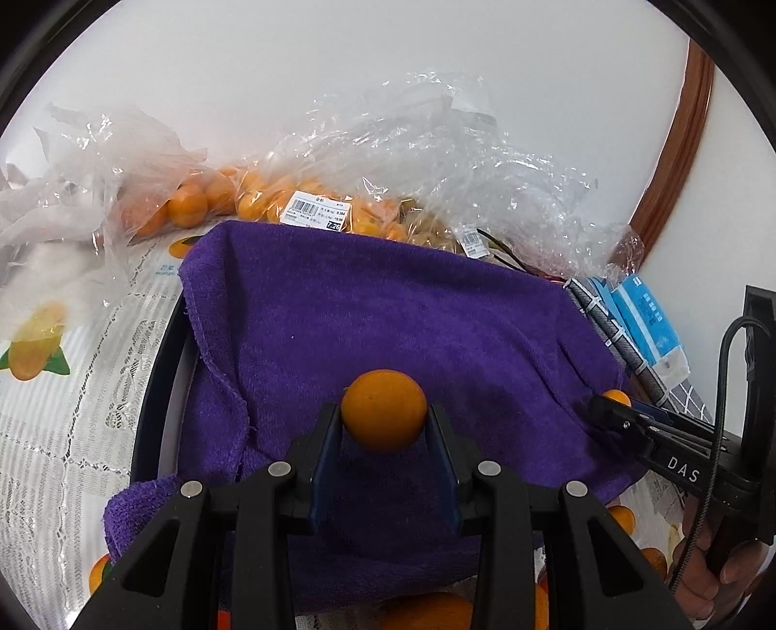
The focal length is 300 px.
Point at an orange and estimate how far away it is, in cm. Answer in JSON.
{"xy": [383, 407], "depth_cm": 10.7}
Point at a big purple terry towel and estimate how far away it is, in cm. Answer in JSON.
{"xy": [295, 311], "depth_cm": 18.0}
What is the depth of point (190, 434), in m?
0.103
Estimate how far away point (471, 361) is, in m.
0.197
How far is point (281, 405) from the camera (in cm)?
13.3
